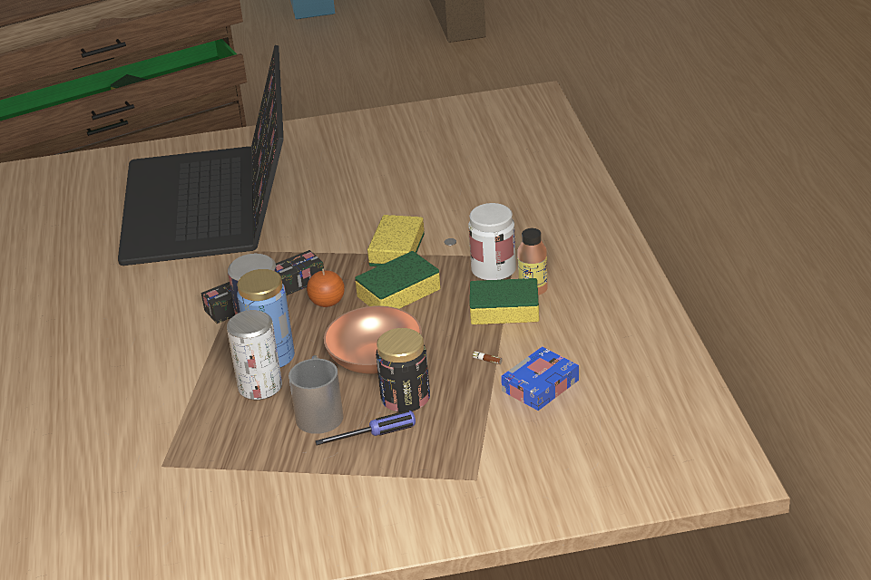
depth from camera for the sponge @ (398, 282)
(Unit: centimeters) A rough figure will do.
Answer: 238 cm
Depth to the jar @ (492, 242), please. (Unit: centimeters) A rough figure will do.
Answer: 238 cm
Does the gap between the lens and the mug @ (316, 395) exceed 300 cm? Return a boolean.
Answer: false
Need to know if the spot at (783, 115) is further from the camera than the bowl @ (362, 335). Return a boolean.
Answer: true
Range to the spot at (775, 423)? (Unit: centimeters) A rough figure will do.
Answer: 301 cm
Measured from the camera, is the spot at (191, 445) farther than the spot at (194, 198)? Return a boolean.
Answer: false
